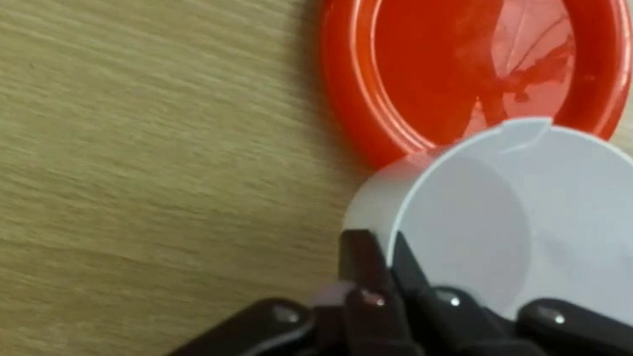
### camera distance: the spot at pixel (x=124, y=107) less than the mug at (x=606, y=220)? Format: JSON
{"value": false}

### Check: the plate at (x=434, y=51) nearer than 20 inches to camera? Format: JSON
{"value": true}

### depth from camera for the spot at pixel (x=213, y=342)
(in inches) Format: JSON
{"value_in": 4.3}

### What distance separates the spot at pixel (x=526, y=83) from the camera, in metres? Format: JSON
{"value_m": 0.271}

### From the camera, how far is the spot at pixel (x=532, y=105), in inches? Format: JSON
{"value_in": 10.7}

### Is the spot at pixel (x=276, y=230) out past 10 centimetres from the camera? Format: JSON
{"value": true}

